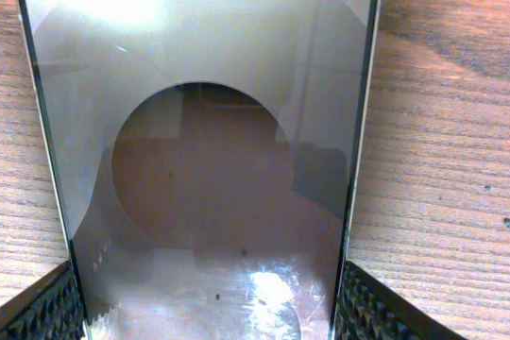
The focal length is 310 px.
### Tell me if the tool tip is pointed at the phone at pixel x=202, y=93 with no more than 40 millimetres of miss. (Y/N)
N.

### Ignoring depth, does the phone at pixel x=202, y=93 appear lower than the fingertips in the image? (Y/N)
N.

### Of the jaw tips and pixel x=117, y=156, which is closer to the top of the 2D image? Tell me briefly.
Pixel x=117, y=156 is closer to the top edge than the jaw tips.

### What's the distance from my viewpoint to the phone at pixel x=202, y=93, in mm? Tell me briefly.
Roughly 71 millimetres from the viewpoint.

